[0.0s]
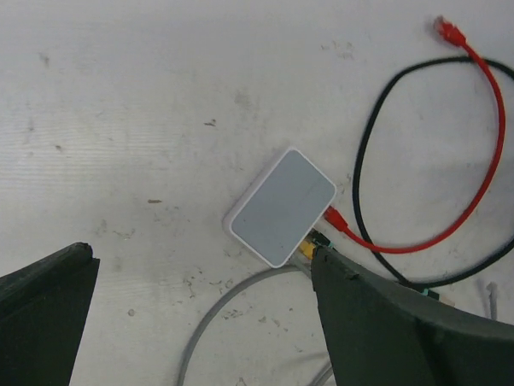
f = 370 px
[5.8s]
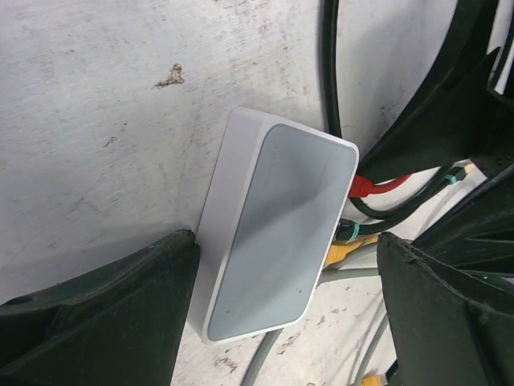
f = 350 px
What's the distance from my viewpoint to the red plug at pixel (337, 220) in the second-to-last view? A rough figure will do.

The depth is 376 millimeters.

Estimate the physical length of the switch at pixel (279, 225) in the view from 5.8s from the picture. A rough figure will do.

Estimated 102 millimeters.

